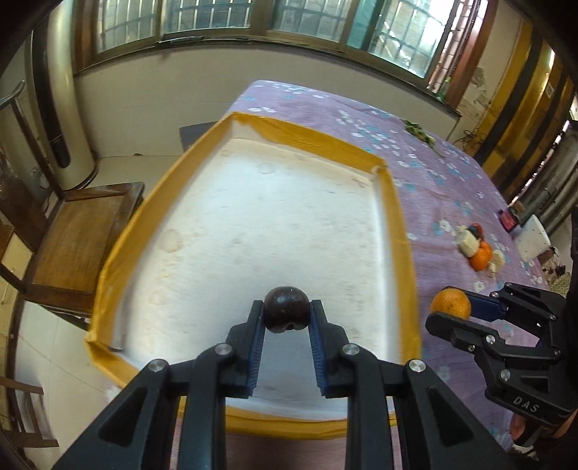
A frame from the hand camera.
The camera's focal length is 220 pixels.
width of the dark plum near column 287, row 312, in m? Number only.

0.024

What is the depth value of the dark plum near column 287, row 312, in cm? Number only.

10.9

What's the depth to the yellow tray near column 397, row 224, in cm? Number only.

21.6

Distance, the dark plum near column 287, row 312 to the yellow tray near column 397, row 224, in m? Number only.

0.171

